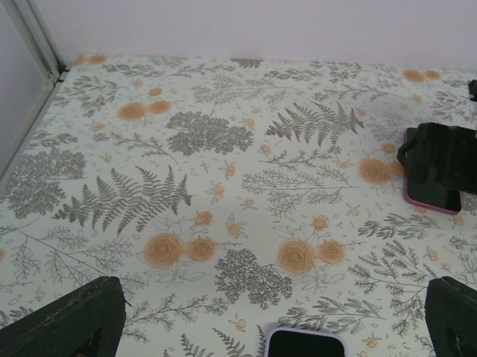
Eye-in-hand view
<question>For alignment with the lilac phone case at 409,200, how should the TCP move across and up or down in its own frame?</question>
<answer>17.4 centimeters to the right / 12.9 centimeters down.</answer>
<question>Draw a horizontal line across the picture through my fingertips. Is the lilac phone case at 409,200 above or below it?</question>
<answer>Above.</answer>
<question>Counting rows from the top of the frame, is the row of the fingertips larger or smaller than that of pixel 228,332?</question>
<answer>Smaller.</answer>
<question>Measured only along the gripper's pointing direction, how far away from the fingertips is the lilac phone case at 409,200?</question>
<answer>Approximately 29.3 centimeters.</answer>
